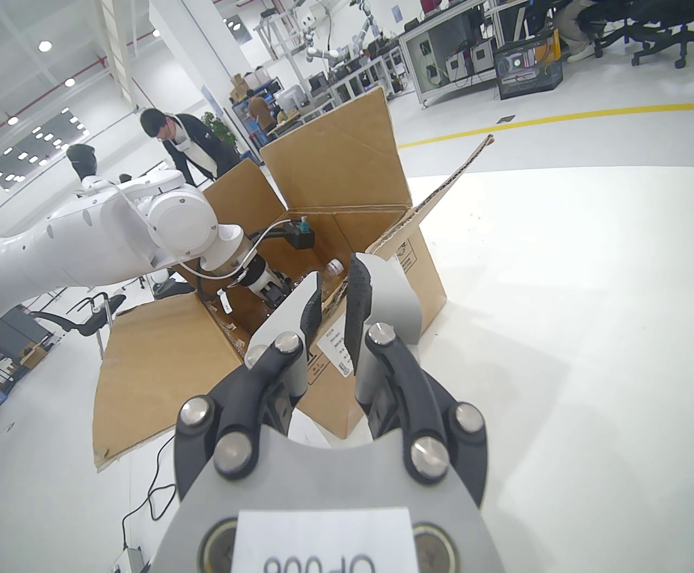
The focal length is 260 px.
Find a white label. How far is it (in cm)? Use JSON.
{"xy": [358, 540], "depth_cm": 4.6}
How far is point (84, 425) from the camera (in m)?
1.967
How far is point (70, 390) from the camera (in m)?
2.554
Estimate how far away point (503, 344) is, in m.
0.298
